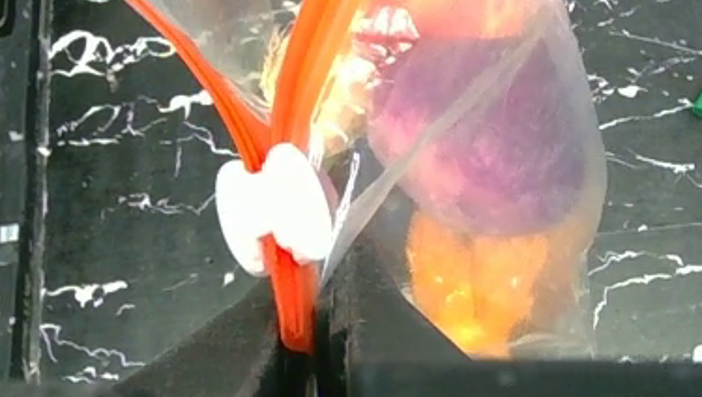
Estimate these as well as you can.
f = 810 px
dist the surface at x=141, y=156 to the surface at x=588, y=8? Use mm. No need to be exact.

about 244 millimetres

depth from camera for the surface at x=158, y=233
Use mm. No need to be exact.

about 413 millimetres

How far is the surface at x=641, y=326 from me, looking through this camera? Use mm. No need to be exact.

about 370 millimetres

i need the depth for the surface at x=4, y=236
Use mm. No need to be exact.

about 425 millimetres

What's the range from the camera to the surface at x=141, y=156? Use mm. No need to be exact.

about 425 millimetres

